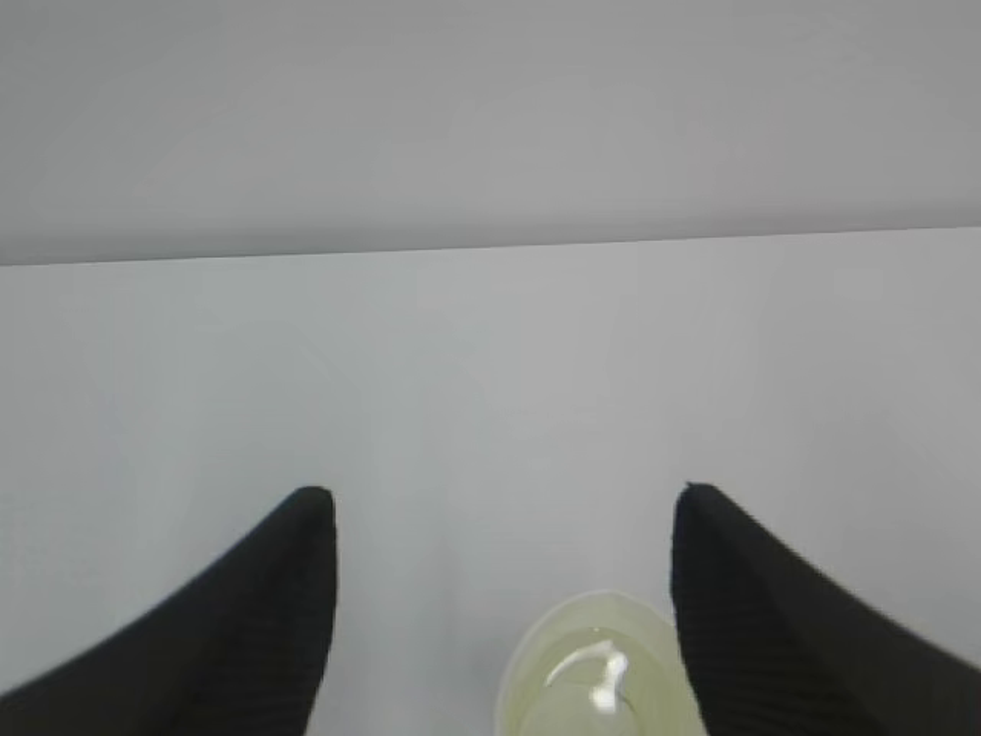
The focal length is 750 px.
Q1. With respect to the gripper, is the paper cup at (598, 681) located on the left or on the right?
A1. right

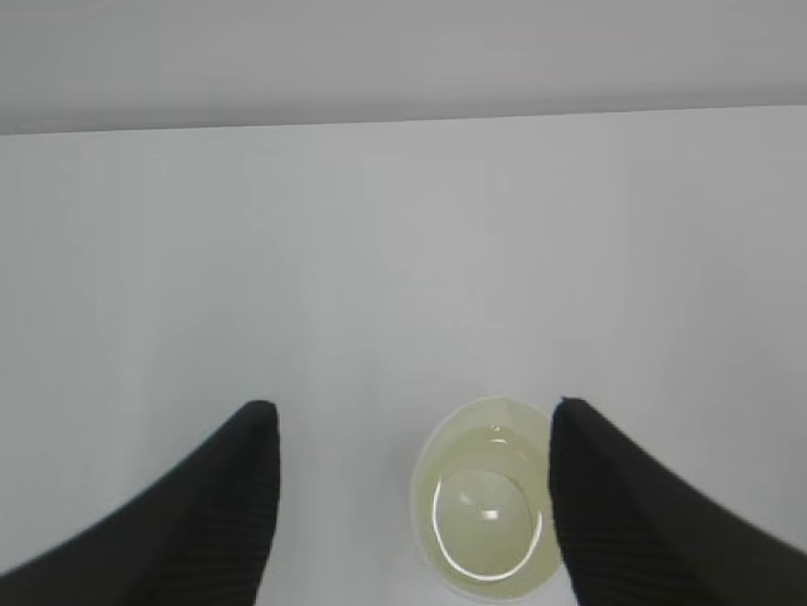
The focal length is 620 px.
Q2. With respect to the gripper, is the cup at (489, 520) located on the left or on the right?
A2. right

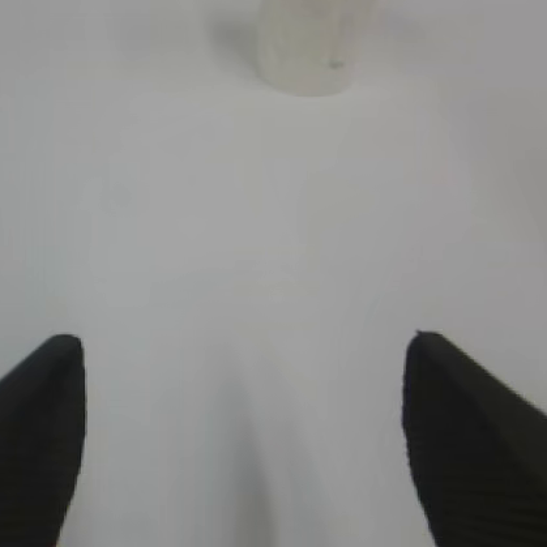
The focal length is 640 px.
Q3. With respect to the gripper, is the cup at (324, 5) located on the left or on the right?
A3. right

